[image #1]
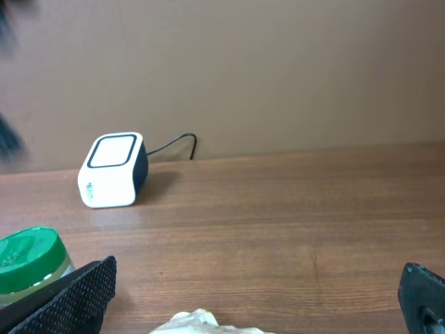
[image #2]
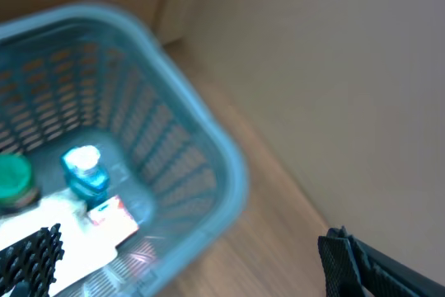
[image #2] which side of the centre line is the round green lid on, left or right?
left
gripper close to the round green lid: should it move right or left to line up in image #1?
left
